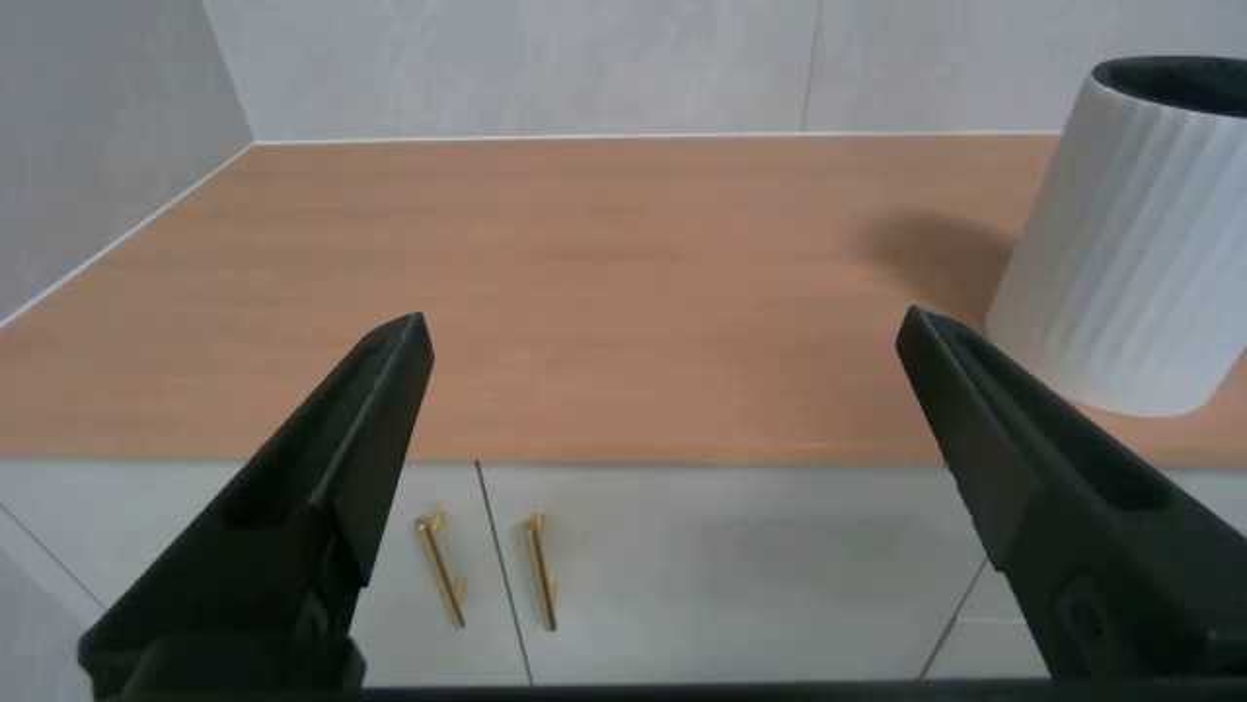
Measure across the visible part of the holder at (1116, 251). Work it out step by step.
Actual size ~ 23.1 cm
Opposite edges: (1116, 59), (1116, 412)
Apparent size = 412 - 59 = 353 px
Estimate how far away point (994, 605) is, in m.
0.563
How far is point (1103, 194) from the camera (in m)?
0.380
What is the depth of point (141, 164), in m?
0.723
